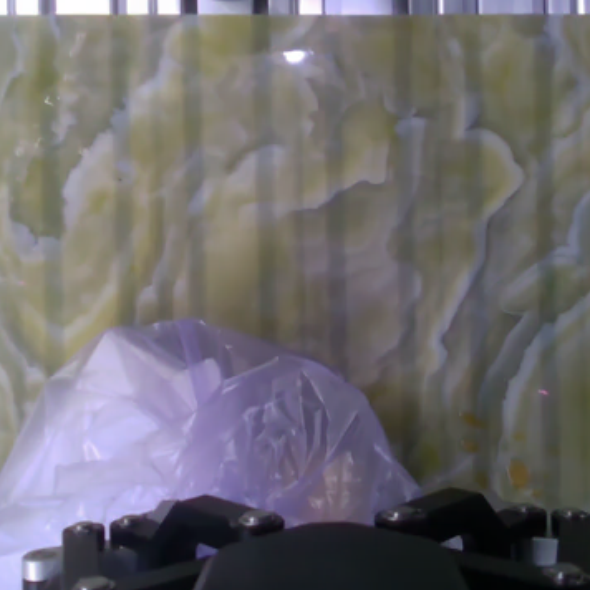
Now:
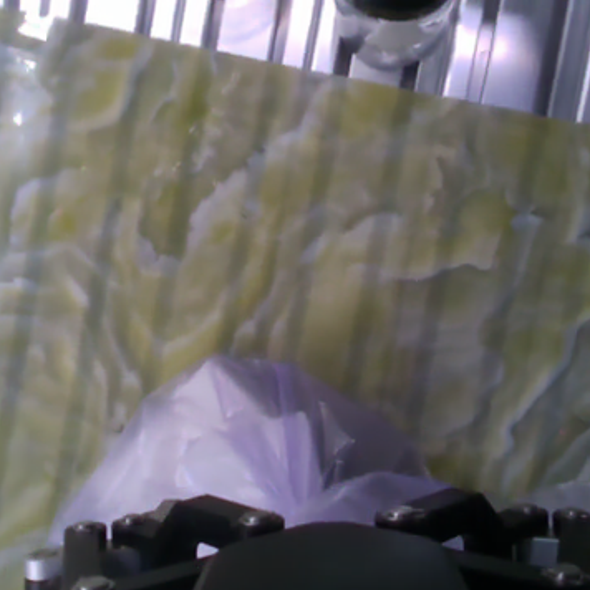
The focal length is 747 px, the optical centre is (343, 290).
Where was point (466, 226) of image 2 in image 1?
[351, 142]
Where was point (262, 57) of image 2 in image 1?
[105, 11]
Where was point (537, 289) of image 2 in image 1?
[437, 191]
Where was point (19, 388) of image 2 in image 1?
out of view
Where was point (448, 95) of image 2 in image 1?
[304, 13]
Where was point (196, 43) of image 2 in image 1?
[34, 12]
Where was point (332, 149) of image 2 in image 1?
[196, 92]
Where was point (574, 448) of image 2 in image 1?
[509, 345]
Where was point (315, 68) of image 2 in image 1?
[162, 12]
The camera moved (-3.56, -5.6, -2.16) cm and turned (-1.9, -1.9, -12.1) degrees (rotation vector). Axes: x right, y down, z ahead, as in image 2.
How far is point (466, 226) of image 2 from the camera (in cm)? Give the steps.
Same point in image 1: (351, 142)
Lens distortion: small
Without the rotation = (351, 142) rotated by (1.9, 1.9, 12.1) degrees = (410, 124)
Parallax in y = 124 - 226 = -102 px
Pixels from centre = 124 - 290 = -166 px
Depth = (focal length · move down - pixels from centre · move ahead) / parallax = (747 · (-5.6) - (-166) · (-2.16)) / (-102) = (-4183.2 - 358.56) / (-102) = -4541.76 / (-102) = 44.5 cm
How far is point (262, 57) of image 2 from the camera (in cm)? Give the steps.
Same point in image 1: (105, 11)
Lens distortion: small
Without the rotation = (105, 11) rotated by (1.9, 1.9, 12.1) degrees = (195, -56)
Parallax in y = -56 - 57 = -113 px
Pixels from centre = -56 - 290 = -346 px
Depth = (focal length · move down - pixels from centre · move ahead) / parallax = (747 · (-5.6) - (-346) · (-2.16)) / (-113) = (-4183.2 - 747.36) / (-113) = -4930.56 / (-113) = 43.6 cm
